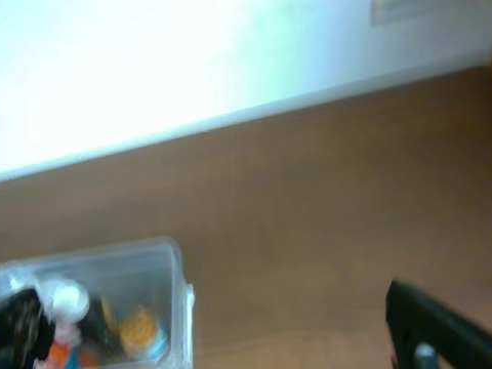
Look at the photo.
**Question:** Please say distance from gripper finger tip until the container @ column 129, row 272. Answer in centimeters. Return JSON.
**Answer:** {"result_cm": 31.8}

